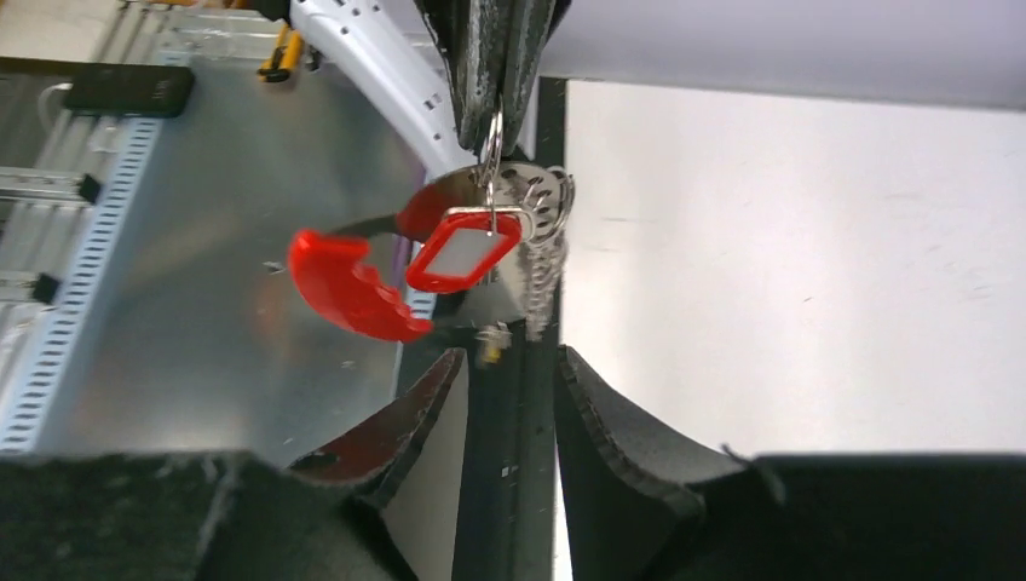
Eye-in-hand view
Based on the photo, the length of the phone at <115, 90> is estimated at 15.0cm.
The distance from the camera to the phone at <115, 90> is 63.9cm.
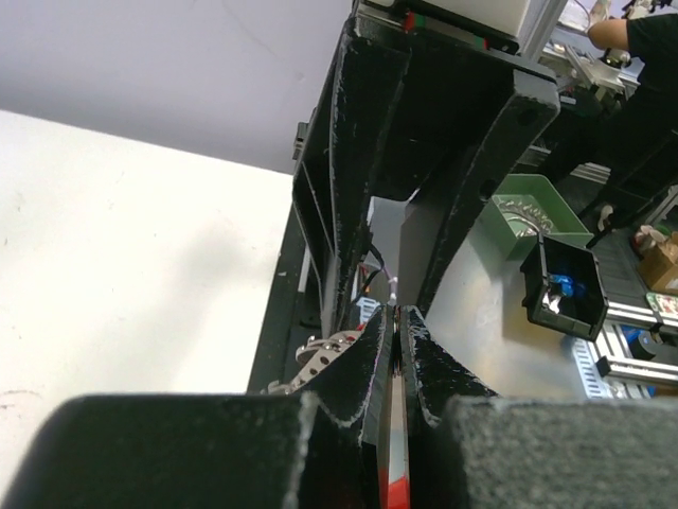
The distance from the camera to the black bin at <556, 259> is 88.1cm.
